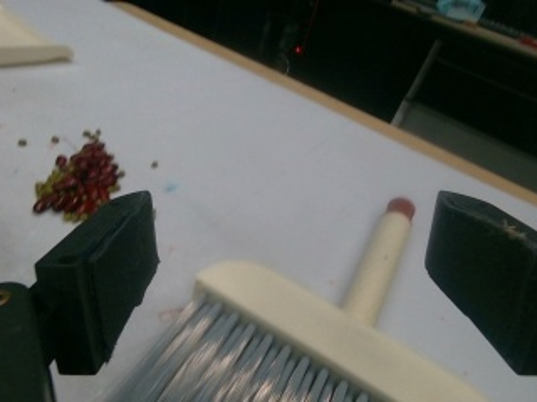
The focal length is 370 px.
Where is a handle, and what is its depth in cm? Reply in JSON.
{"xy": [363, 302], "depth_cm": 20.8}
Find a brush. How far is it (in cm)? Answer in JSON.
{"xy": [259, 344], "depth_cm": 17.2}
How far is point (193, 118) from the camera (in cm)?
35.6
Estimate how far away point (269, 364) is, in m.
0.165
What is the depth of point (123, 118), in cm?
32.6
